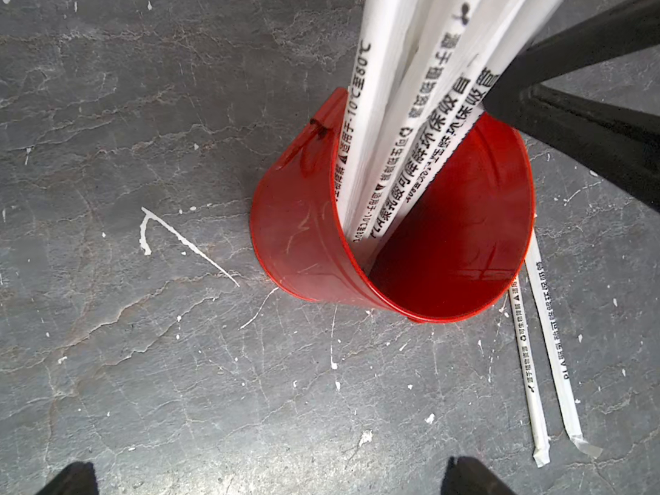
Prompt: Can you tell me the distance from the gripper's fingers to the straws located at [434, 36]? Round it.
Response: Around 0.11 meters to the straws located at [434, 36].

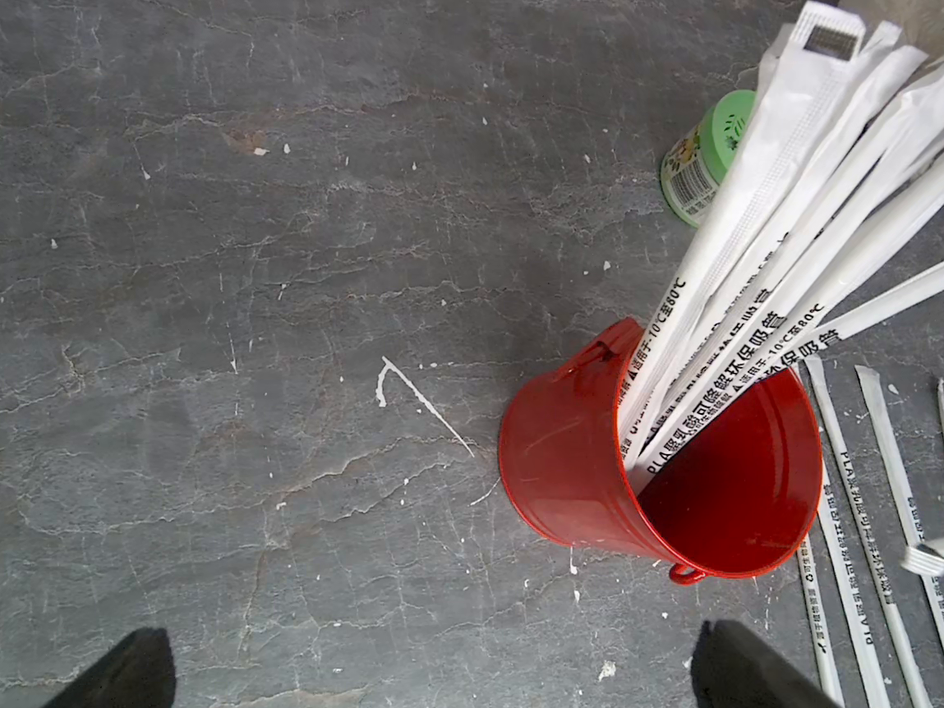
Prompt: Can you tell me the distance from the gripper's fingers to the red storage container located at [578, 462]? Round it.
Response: Around 0.14 meters to the red storage container located at [578, 462].

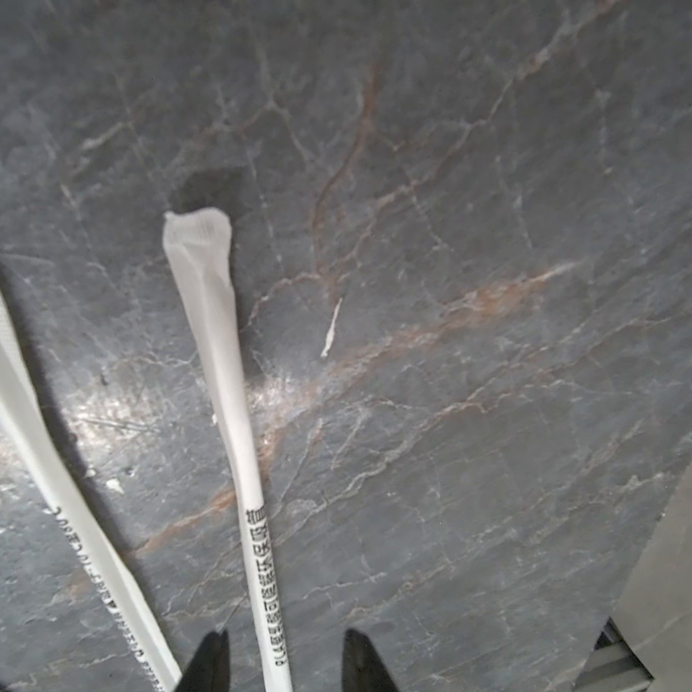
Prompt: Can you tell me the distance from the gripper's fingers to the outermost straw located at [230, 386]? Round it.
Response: Around 0.06 meters to the outermost straw located at [230, 386].

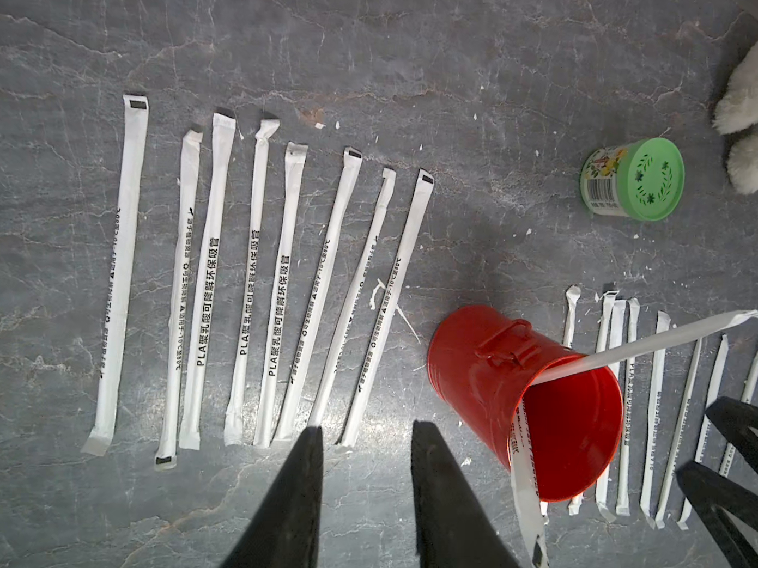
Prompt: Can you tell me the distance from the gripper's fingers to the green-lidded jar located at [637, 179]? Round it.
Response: Around 0.34 meters to the green-lidded jar located at [637, 179].

